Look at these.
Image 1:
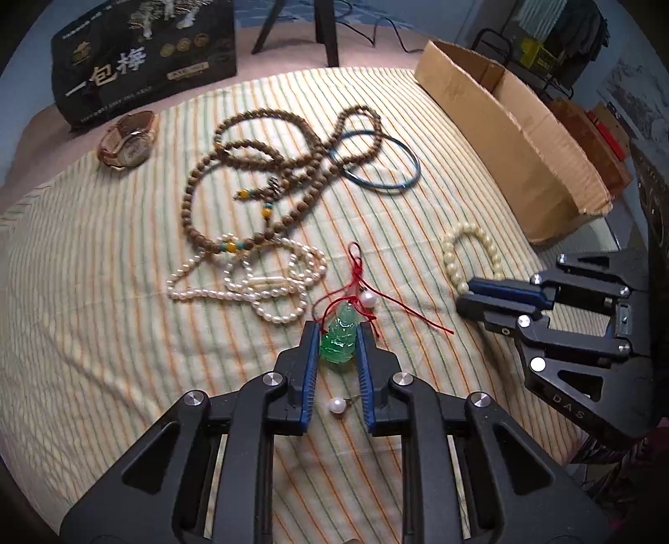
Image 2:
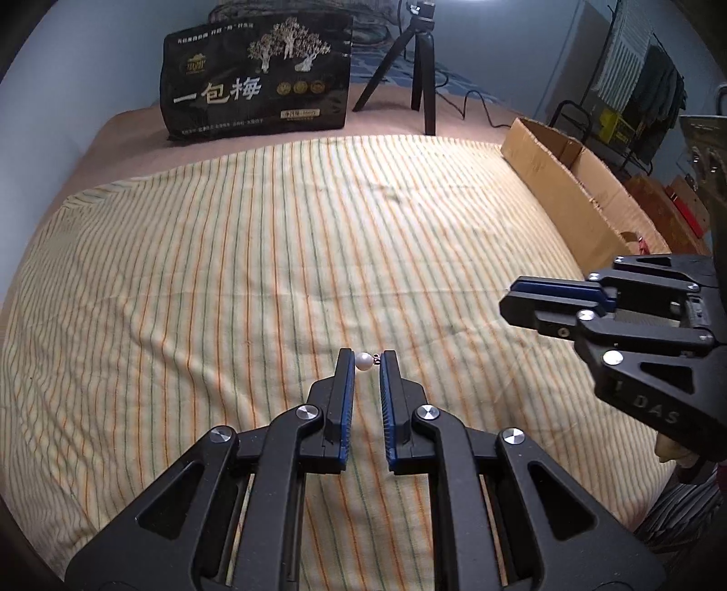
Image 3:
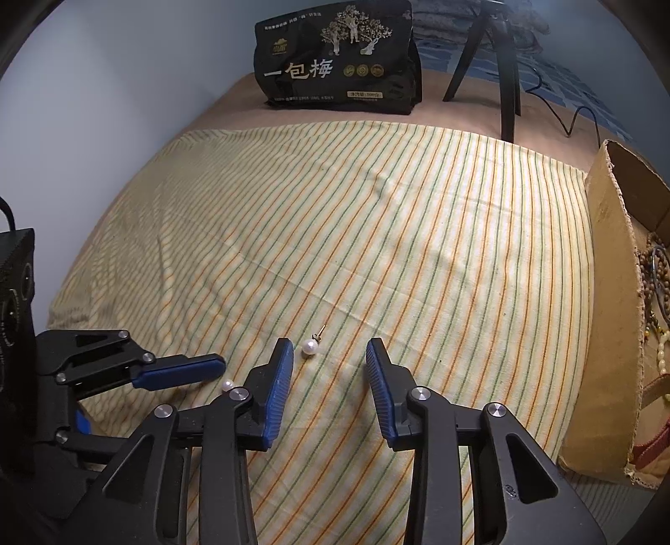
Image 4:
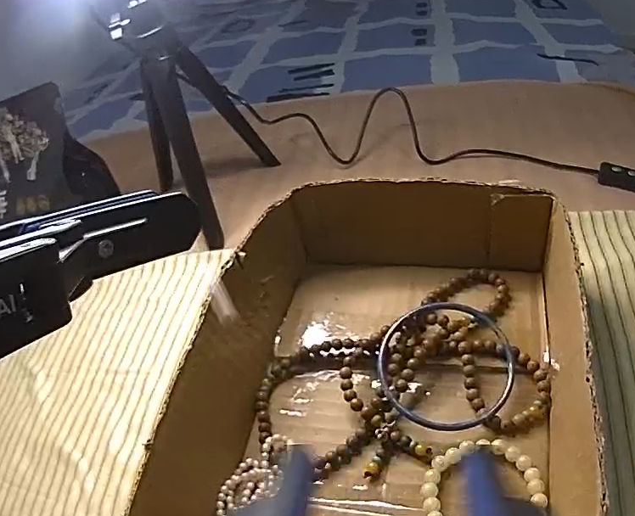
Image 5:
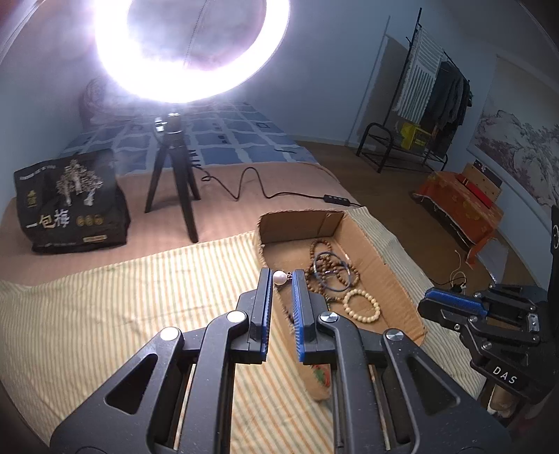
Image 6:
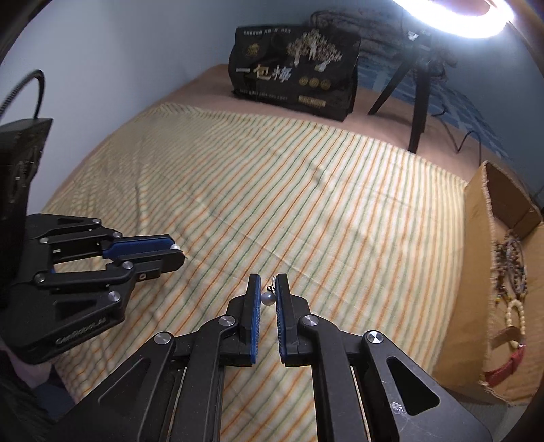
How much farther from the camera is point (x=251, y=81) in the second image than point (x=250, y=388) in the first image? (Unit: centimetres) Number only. 16.8
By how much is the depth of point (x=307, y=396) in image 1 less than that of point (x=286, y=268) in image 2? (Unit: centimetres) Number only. 9.8
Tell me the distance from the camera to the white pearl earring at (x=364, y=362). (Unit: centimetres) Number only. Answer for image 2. 13.5
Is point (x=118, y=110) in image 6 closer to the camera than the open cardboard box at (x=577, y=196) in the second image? no
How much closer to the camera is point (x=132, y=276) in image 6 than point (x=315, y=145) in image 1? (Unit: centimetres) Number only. 6.8
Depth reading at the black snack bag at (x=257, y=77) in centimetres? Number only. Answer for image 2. 23.9
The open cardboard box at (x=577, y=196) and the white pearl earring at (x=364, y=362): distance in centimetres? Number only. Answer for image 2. 24.8
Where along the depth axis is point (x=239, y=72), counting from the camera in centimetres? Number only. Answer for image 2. 22.8
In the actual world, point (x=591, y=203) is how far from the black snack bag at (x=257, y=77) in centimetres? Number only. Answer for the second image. 37.4
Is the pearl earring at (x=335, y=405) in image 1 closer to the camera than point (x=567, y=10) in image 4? yes
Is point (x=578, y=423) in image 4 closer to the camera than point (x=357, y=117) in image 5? yes
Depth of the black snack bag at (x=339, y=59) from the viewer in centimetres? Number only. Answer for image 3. 23.4
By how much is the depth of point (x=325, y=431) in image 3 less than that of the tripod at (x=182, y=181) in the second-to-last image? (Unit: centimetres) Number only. 18.0
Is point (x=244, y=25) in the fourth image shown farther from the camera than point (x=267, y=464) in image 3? yes
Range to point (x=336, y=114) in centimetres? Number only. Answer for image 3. 27.6
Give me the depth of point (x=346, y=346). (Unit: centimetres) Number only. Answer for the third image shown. 13.5
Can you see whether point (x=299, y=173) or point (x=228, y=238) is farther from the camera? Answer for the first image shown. point (x=299, y=173)
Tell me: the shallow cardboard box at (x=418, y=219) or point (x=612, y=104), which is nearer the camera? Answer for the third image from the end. shallow cardboard box at (x=418, y=219)
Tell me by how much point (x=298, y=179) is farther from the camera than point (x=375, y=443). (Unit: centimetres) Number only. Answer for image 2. 10.4
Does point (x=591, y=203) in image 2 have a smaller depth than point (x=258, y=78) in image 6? yes
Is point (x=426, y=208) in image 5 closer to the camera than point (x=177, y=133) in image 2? no
